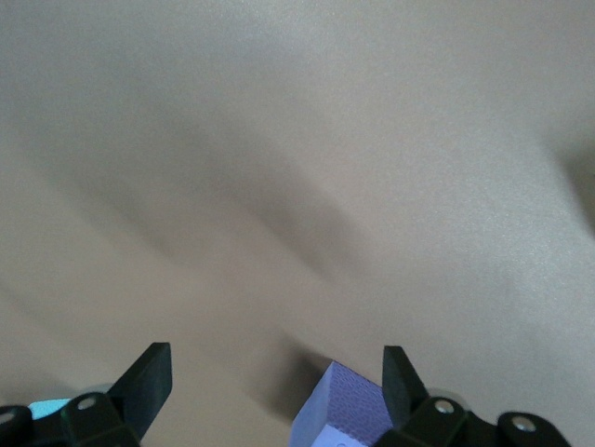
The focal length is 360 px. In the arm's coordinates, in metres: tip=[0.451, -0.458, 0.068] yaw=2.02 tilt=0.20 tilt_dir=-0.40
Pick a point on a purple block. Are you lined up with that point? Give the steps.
Purple block: at (346, 413)
Where the gripper would land: (302, 295)
Error right in the image ≈ 0.031 m
Error up in the image ≈ -0.054 m
Image right, in the arm's axes = (cos(yaw), sin(yaw)) = (cos(2.02), sin(2.02)) = (-0.434, 0.901)
Image up, in the arm's axes = (-sin(yaw), cos(yaw)) = (-0.901, -0.434)
Move = error right · image right + error up · image up = 0.031 · (-0.434, 0.901) + (-0.054) · (-0.901, -0.434) = (0.035, 0.051) m
Target = tip + move = (0.451, -0.458) + (0.035, 0.051) = (0.486, -0.407) m
Distance to move = √(0.035² + 0.051²) = 0.062 m
Lined up (within 0.02 m)? 0.062 ≥ 0.02, so no
